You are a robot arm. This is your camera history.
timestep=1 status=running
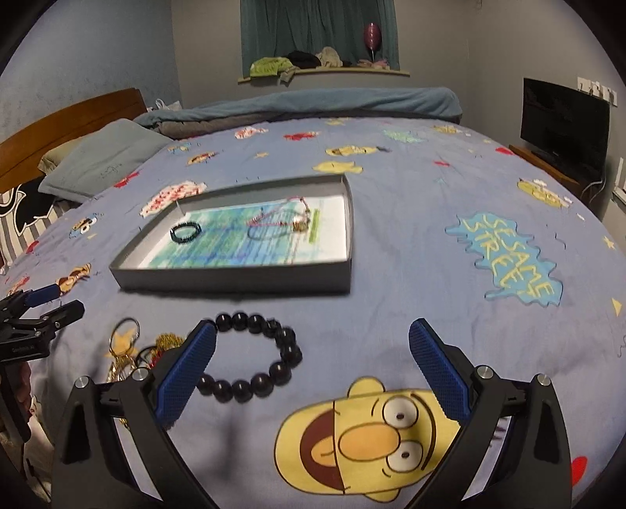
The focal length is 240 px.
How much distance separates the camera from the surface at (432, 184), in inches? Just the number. 14.0
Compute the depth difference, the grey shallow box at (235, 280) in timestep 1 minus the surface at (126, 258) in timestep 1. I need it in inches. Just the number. -2.4
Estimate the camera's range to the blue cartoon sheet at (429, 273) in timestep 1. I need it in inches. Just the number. 8.1
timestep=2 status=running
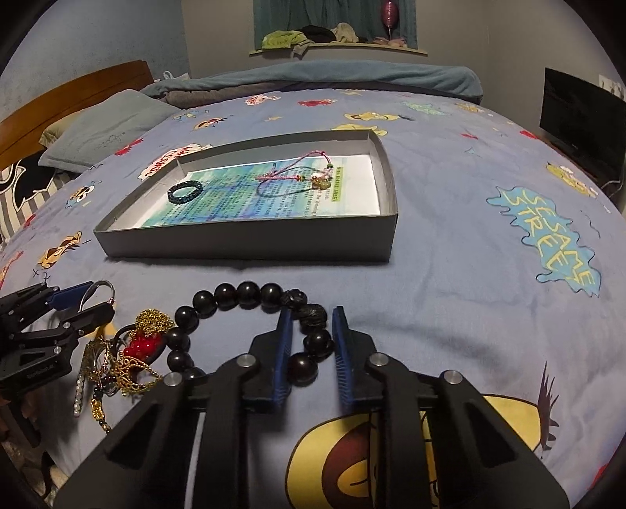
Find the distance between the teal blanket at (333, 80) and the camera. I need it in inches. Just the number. 34.9
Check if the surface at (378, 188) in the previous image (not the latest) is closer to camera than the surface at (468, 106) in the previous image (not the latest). yes
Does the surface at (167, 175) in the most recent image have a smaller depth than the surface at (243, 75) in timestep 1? yes
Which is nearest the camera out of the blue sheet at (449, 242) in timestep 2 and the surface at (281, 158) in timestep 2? blue sheet at (449, 242) in timestep 2
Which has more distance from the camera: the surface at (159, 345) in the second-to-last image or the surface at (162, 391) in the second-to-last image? surface at (159, 345) in the second-to-last image
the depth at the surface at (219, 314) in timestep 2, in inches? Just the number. 5.3
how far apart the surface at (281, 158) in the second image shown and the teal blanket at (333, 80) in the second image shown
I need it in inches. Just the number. 35.9
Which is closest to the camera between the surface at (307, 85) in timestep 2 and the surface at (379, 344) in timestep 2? surface at (379, 344) in timestep 2
